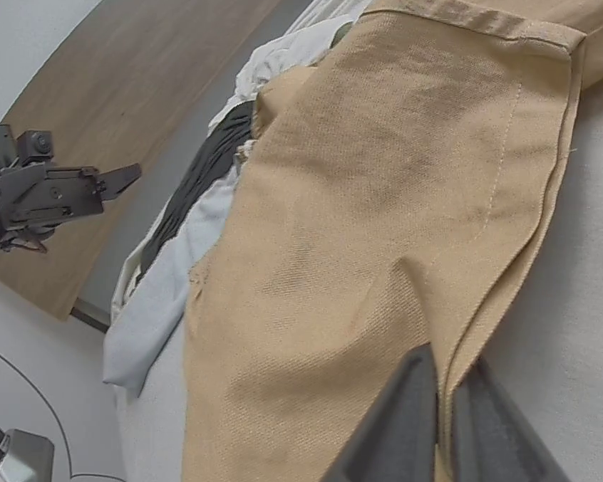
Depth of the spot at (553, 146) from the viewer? From the viewpoint of this photo, the spot at (553, 146) is 8.4 cm away.
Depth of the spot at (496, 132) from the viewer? From the viewpoint of this photo, the spot at (496, 132) is 10.0 cm away.
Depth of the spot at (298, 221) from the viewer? From the viewpoint of this photo, the spot at (298, 221) is 13.5 cm away.
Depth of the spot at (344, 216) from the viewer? From the viewpoint of this photo, the spot at (344, 216) is 12.5 cm away.
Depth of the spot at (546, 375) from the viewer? From the viewpoint of this photo, the spot at (546, 375) is 8.6 cm away.
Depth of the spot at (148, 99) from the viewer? From the viewpoint of this photo, the spot at (148, 99) is 95.8 cm away.
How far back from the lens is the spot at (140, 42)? The distance between the lens and the spot at (140, 42) is 93.4 cm.
